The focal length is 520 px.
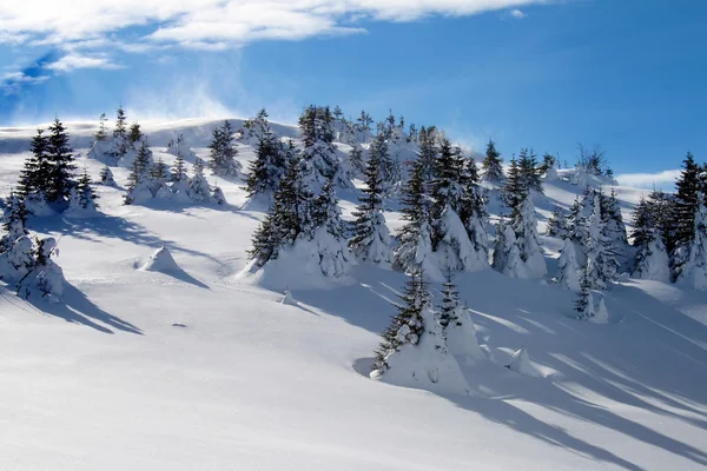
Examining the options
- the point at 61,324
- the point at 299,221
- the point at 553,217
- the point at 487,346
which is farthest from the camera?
the point at 553,217

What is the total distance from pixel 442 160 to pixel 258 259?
15.8m

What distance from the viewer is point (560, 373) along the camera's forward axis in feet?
75.7

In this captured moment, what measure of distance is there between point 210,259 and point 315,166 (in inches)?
883

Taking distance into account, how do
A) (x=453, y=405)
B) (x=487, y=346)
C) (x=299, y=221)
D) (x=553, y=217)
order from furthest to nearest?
1. (x=553, y=217)
2. (x=299, y=221)
3. (x=487, y=346)
4. (x=453, y=405)

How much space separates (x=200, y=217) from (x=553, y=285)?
93.5 ft

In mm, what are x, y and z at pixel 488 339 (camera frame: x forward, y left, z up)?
(25594, -6597, -5099)

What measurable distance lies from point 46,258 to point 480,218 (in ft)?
93.6

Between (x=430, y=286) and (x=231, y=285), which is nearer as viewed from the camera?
(x=231, y=285)

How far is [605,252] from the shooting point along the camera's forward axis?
126ft

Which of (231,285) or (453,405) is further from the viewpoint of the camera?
(231,285)

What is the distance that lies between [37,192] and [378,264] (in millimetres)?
30462

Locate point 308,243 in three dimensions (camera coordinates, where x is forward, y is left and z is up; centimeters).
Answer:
(3109, 269, -45)

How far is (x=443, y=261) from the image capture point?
36750 millimetres

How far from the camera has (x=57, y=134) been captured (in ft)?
157

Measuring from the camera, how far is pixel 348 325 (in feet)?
79.5

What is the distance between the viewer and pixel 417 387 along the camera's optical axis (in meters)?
16.7

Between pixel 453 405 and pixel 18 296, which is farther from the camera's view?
pixel 18 296

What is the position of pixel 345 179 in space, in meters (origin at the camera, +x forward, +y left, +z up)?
(62.72, 0.92, 6.71)

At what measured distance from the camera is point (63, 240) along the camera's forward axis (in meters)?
35.4

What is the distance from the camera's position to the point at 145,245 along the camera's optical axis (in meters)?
33.9

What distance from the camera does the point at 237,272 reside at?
101 ft

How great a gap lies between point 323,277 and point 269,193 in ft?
75.3
